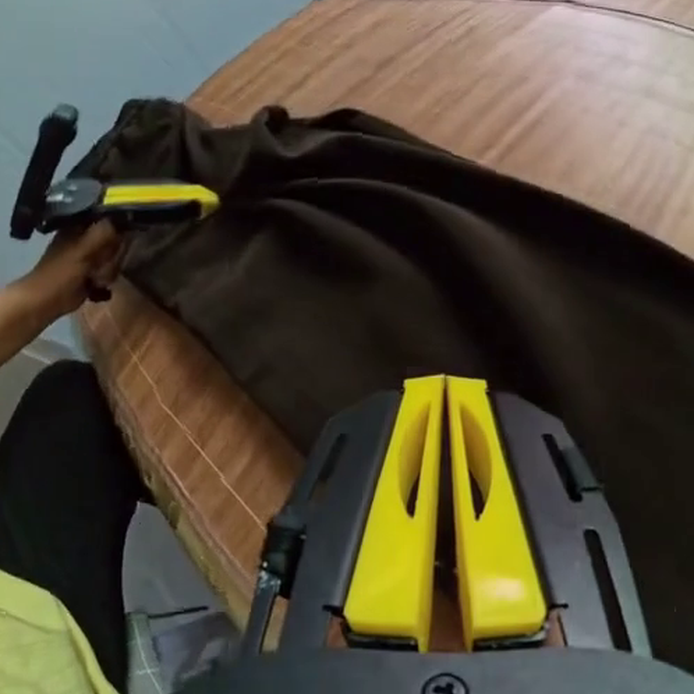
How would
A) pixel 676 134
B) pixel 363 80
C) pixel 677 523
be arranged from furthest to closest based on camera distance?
pixel 363 80 → pixel 676 134 → pixel 677 523

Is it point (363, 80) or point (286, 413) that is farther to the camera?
point (363, 80)

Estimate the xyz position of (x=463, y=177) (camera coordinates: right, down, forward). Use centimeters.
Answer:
(9.6, -15.2, 31.9)

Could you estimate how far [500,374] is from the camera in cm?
24.2

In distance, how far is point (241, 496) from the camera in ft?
1.000

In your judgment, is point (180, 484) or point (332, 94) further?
point (332, 94)

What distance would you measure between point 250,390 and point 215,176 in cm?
31.7

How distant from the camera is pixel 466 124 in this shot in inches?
15.11

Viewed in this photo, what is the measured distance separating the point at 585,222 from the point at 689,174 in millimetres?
142

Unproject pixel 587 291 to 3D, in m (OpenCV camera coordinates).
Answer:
(0.167, -0.043, 0.239)

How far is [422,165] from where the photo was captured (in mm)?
342

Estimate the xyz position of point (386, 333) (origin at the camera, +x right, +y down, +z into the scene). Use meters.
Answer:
(0.030, -0.010, 0.292)

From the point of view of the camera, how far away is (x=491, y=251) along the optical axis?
0.281 metres

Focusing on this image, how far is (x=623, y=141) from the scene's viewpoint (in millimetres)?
291

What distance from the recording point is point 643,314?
215 mm

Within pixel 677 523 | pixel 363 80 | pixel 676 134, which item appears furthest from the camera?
pixel 363 80

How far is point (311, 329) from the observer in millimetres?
326

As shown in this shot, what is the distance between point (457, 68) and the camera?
442mm

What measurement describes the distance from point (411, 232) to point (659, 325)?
0.207m

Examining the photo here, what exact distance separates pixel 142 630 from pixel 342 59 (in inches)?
39.88

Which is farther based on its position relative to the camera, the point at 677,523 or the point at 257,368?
the point at 257,368

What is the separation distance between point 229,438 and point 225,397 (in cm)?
4.0

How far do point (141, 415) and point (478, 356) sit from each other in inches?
14.20
